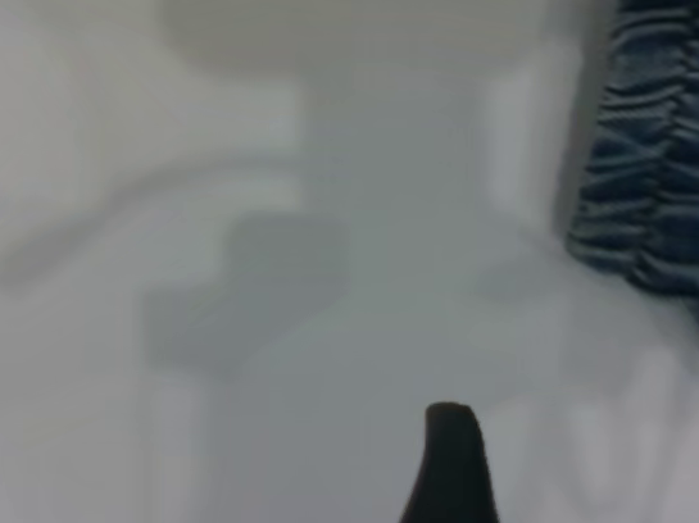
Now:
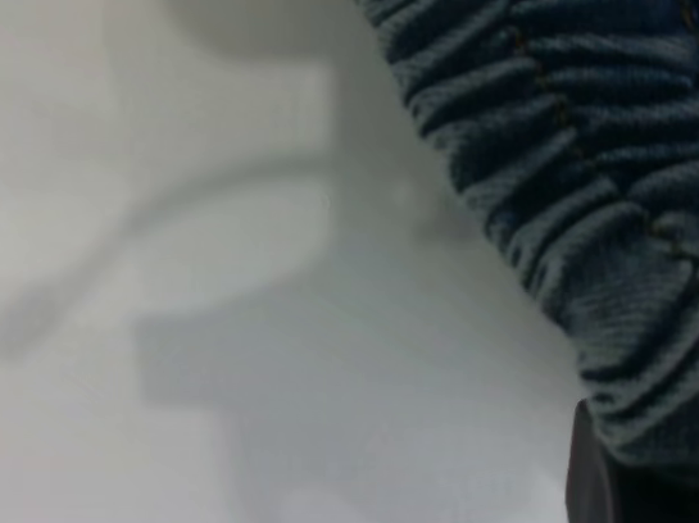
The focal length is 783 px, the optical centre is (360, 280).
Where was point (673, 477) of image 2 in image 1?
on the gripper
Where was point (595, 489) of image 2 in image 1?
on the gripper
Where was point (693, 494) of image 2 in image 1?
on the gripper
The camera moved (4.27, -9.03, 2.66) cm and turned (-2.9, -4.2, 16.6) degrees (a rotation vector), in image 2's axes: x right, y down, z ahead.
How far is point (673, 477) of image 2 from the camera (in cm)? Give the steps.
In image 1: it moves with the camera, so can't triangulate
Depth by eye ≈ 10.3 cm
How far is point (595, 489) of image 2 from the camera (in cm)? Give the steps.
In image 1: it moves with the camera, so can't triangulate
Depth by eye ≈ 11.3 cm
